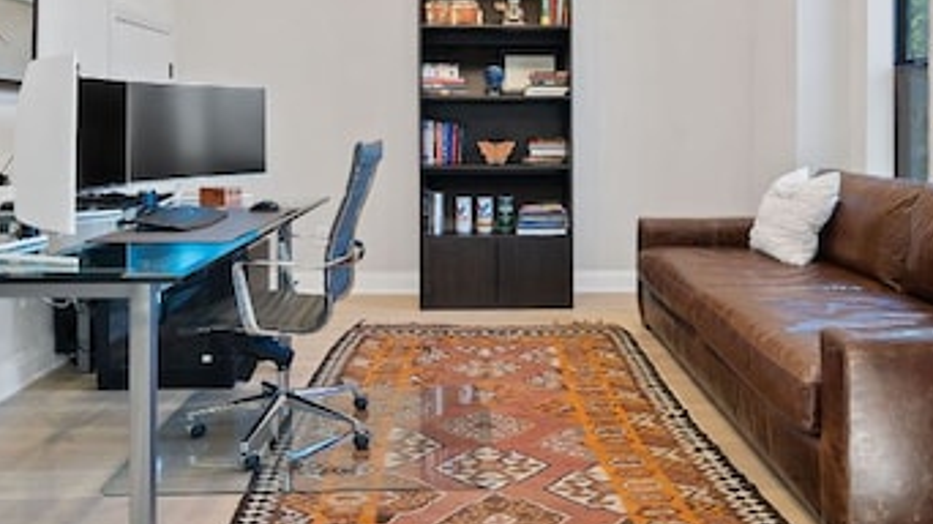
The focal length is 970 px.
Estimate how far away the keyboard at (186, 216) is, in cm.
342.1
